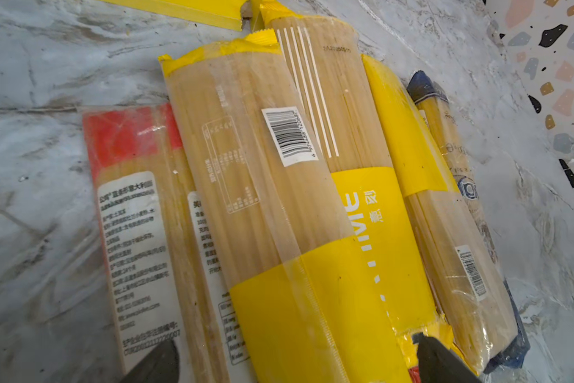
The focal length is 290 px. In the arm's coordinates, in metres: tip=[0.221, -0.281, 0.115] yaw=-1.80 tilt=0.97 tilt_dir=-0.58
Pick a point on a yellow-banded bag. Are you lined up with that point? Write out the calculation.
Yellow-banded bag: pixel (269, 201)
Spot straight below the gripper: (243, 350)
Error right in the picture ≈ 0.002 m
Error up in the picture ≈ 0.067 m
Picture right, in the arm's axes = (cos(yaw), sin(yaw)) = (cos(-1.80), sin(-1.80)) = (-0.227, -0.974)
Picture up, in the arm's axes = (-sin(yaw), cos(yaw)) = (0.974, -0.227)
Move = error right * picture right + error up * picture up = 0.002 * (-0.227, -0.974) + 0.067 * (0.974, -0.227) = (0.065, -0.017) m
New position = tip + move = (0.221, -0.281) + (0.065, -0.017) = (0.286, -0.298) m
Distance to move = sqrt(0.065^2 + (-0.017)^2) = 0.067 m
Lined up (within 0.02 m)? 0.067 >= 0.02, so no
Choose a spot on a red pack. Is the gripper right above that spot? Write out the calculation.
Red pack: pixel (133, 201)
Spot straight below the gripper: (243, 350)
Error right in the picture ≈ -0.065 m
Error up in the picture ≈ 0.072 m
Picture right, in the arm's axes = (cos(yaw), sin(yaw)) = (cos(-1.80), sin(-1.80)) = (-0.227, -0.974)
Picture up, in the arm's axes = (-sin(yaw), cos(yaw)) = (0.974, -0.227)
Move = error right * picture right + error up * picture up = -0.065 * (-0.227, -0.974) + 0.072 * (0.974, -0.227) = (0.085, 0.047) m
New position = tip + move = (0.221, -0.281) + (0.085, 0.047) = (0.306, -0.234) m
Distance to move = sqrt(0.085^2 + 0.047^2) = 0.097 m
Lined up (within 0.02 m)? 0.097 >= 0.02, so no
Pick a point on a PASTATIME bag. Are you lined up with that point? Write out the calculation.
PASTATIME bag: pixel (365, 210)
Spot straight below the gripper: (243, 350)
Error right in the picture ≈ 0.076 m
Error up in the picture ≈ 0.077 m
Picture right, in the arm's axes = (cos(yaw), sin(yaw)) = (cos(-1.80), sin(-1.80)) = (-0.227, -0.974)
Picture up, in the arm's axes = (-sin(yaw), cos(yaw)) = (0.974, -0.227)
Move = error right * picture right + error up * picture up = 0.076 * (-0.227, -0.974) + 0.077 * (0.974, -0.227) = (0.058, -0.092) m
New position = tip + move = (0.221, -0.281) + (0.058, -0.092) = (0.279, -0.373) m
Distance to move = sqrt(0.058^2 + (-0.092)^2) = 0.109 m
Lined up (within 0.02 m)? 0.109 >= 0.02, so no
